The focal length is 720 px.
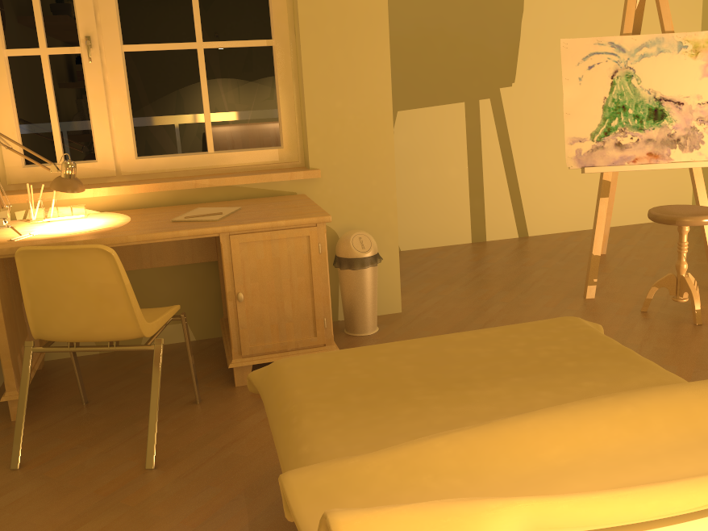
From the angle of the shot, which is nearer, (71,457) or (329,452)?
(329,452)

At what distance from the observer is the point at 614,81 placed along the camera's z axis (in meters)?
3.90

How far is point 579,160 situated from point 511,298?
87 centimetres

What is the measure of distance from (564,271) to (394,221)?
139 cm

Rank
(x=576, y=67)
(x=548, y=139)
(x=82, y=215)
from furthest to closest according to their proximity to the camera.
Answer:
(x=548, y=139)
(x=576, y=67)
(x=82, y=215)

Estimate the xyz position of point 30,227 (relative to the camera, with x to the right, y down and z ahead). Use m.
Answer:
(-1.42, -0.17, 3.19)

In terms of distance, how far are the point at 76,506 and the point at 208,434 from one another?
0.55 meters

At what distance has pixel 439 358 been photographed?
2.21 metres

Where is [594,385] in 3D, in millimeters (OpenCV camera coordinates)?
(663, 330, 1955)

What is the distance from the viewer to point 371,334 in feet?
12.1

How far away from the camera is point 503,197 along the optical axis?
5514mm

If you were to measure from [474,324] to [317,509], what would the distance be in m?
2.39

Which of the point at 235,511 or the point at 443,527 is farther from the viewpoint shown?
the point at 235,511

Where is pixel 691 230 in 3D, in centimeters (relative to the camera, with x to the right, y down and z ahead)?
(264, -27, 551)

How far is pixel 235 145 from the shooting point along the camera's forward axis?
12.2 feet

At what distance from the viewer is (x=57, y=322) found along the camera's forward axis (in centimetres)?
257

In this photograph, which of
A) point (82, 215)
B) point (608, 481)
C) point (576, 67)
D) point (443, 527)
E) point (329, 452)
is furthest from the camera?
point (576, 67)

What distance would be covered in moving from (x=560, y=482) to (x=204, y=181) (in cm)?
250

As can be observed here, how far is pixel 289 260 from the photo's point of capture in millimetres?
3077

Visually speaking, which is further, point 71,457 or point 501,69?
point 501,69

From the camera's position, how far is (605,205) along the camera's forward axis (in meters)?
4.00

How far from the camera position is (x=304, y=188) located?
371 cm

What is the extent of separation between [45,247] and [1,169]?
1318mm
